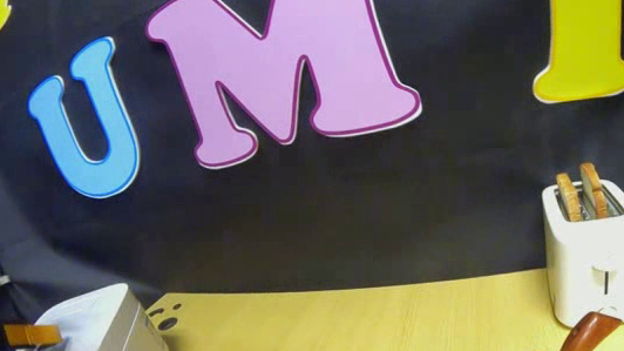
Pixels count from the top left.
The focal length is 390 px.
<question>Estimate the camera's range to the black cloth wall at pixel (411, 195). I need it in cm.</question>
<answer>55.7</answer>
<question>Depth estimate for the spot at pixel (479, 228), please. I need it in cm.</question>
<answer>55.5</answer>
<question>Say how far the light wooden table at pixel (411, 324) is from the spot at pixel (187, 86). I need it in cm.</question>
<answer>54.5</answer>
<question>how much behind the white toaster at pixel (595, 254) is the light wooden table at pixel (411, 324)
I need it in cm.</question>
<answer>20.7</answer>
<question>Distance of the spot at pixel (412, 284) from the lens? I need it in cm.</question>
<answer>64.8</answer>
